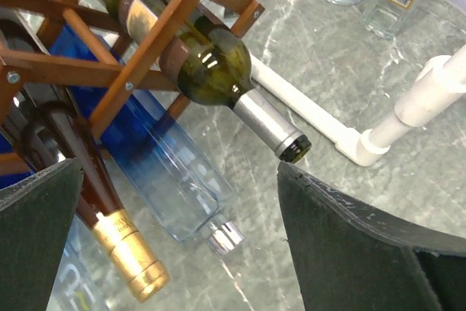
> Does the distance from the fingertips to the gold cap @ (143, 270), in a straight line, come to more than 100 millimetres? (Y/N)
Y
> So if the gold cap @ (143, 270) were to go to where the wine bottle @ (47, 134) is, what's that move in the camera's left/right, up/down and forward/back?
81 millimetres left / 93 millimetres up / 36 millimetres forward
